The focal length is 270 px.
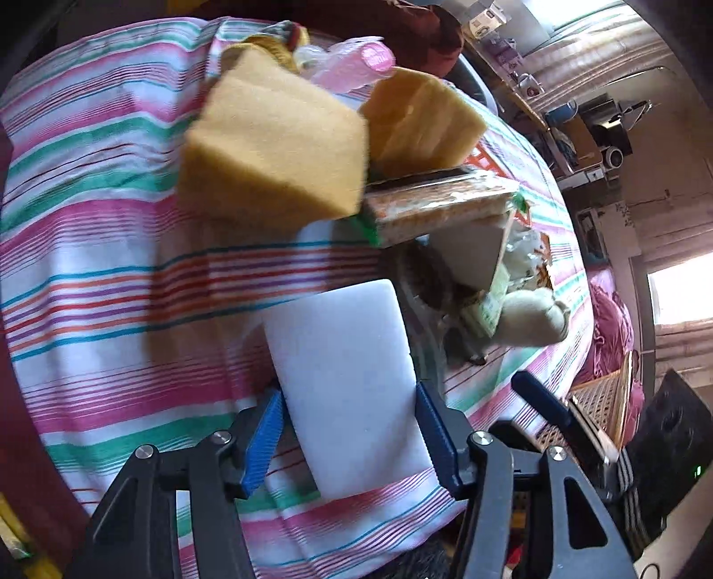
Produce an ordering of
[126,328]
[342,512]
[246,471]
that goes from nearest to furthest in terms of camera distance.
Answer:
[246,471] → [126,328] → [342,512]

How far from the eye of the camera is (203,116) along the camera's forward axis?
66 millimetres

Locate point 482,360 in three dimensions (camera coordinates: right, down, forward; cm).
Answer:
(10.9, 4.1, 20.5)

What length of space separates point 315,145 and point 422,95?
0.283ft

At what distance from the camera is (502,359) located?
0.746 ft

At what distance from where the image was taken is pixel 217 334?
0.379ft

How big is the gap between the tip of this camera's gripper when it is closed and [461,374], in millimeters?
107

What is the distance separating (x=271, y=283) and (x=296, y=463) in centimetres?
9.2

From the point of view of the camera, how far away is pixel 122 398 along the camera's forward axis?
3.48 inches

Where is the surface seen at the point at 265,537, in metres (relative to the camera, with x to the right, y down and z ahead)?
(-0.046, 0.123, 0.105)

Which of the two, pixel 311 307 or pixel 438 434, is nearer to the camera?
pixel 438 434

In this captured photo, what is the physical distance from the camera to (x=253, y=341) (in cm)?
12.3

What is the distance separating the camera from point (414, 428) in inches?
4.56

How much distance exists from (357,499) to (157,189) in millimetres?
206

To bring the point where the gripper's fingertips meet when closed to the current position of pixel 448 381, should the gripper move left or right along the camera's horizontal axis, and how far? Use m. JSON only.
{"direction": "right", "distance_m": 0.071}

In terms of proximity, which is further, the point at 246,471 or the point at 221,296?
the point at 221,296

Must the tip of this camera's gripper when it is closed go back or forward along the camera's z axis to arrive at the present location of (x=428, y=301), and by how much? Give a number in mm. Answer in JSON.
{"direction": "forward", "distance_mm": 47}

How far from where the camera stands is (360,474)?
4.43 inches

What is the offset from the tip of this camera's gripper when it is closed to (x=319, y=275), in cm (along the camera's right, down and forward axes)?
(-1.6, -5.3, 1.6)

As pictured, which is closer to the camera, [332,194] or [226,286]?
[332,194]

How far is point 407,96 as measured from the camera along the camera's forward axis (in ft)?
0.397

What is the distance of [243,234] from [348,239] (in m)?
0.061

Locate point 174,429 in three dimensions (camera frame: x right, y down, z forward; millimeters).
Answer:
(-81, 55, 99)

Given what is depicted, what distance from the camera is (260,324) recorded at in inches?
4.98

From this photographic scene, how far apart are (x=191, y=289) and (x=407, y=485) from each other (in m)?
0.172

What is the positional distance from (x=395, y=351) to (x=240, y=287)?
78 millimetres

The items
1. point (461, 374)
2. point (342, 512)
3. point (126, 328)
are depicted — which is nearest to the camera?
point (126, 328)
